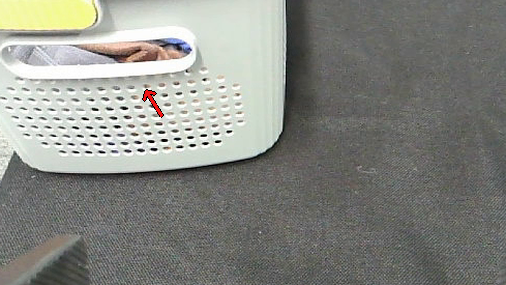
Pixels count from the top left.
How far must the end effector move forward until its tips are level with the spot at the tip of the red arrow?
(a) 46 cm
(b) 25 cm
b
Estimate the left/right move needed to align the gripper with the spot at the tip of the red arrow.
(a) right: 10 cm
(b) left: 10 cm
b
